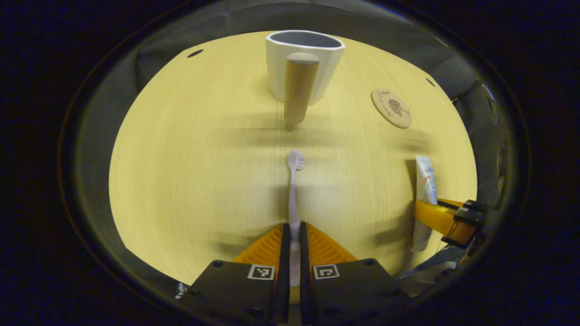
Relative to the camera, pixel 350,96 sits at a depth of 0.179 meters.
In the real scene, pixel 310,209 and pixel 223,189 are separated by 0.095 meters, point to point.
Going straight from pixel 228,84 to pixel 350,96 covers 0.185 meters.
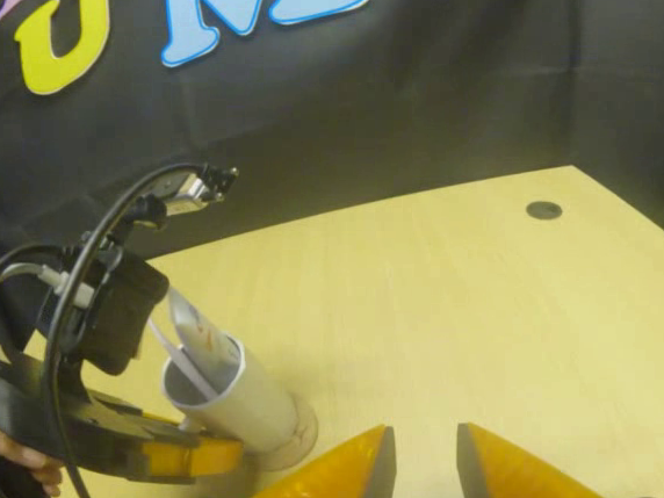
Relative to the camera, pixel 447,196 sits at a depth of 0.577 meters.
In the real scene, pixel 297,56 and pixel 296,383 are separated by 0.491 meters, point to point.
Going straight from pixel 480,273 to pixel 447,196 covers 0.225 meters.
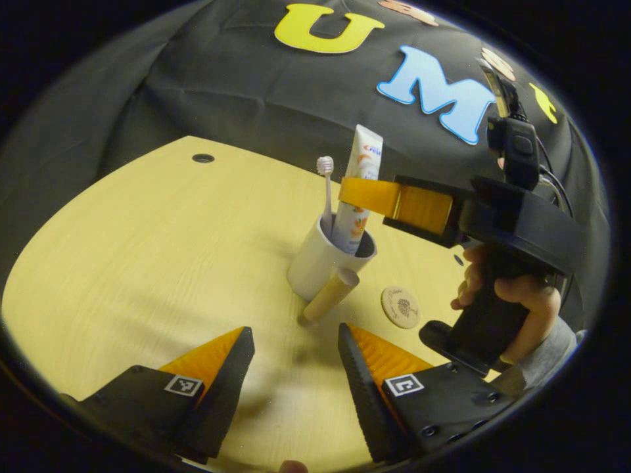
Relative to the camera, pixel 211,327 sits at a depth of 0.180 meters.
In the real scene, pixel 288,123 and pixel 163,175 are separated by 0.364 meters, point to point.
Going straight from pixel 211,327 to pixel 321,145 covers 0.561 meters.
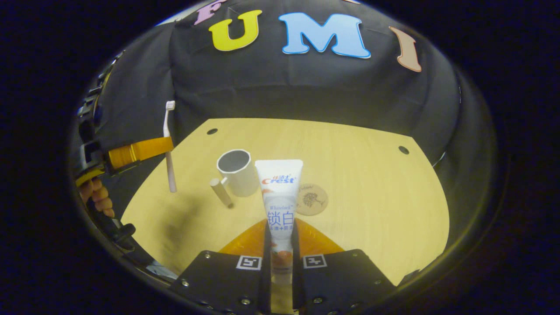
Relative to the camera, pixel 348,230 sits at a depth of 0.234 meters.
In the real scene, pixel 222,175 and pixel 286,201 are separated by 0.191 meters, point to point.
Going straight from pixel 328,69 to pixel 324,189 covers 0.514 meters.
